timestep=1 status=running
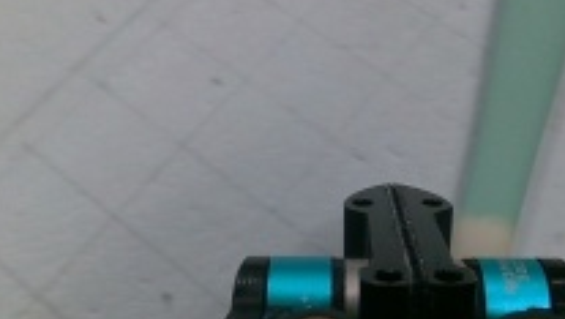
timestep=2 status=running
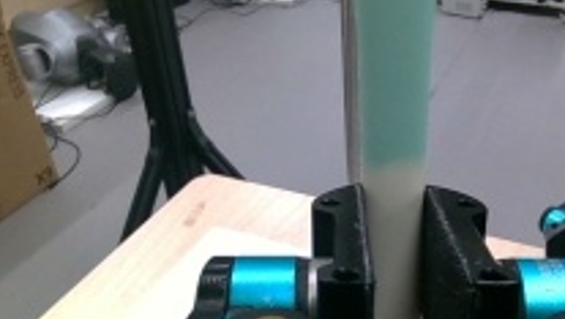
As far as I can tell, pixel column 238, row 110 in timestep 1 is 13 centimetres from the camera.
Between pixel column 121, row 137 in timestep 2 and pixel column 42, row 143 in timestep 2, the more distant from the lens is pixel column 121, row 137 in timestep 2.
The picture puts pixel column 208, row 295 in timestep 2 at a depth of 8 centimetres.
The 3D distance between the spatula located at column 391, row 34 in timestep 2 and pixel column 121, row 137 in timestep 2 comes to 222 centimetres.
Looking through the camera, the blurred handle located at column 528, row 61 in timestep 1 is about 13 centimetres away.
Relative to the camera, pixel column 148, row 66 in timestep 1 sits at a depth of 13 centimetres.
